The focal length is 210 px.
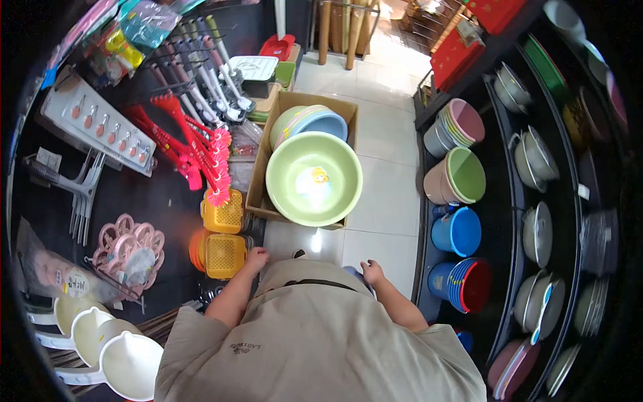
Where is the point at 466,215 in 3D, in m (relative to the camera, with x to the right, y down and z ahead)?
(1.005, 0.087, 1.191)

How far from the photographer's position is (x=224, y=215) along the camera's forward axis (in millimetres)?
1076

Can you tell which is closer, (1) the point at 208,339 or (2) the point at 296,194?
(1) the point at 208,339

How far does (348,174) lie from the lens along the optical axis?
758mm

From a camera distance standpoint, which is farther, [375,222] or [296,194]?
[375,222]

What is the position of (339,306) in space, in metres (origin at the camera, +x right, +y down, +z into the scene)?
(0.029, 0.173, 0.314)

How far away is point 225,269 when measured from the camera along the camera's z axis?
101.2cm

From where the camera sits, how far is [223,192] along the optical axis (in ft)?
2.439

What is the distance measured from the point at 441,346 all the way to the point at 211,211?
1.126 meters

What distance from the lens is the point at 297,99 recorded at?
0.890 m

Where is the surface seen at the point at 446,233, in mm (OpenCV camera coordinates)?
(892, 219, 1283)

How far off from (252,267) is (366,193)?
3.894 ft

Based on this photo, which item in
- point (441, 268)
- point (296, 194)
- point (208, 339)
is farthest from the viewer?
point (441, 268)

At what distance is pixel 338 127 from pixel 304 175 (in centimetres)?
33.2

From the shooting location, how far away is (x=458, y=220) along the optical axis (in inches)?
46.91

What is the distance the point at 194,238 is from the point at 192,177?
0.415 meters

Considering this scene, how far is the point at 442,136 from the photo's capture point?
1.296 meters

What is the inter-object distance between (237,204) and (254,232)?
0.247 metres

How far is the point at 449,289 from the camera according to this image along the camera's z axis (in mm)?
1089

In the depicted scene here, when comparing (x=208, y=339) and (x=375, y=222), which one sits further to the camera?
(x=375, y=222)

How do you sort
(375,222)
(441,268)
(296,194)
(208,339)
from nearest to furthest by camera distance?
(208,339) < (296,194) < (441,268) < (375,222)

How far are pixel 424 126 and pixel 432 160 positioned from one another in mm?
356

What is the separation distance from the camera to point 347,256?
153.9cm
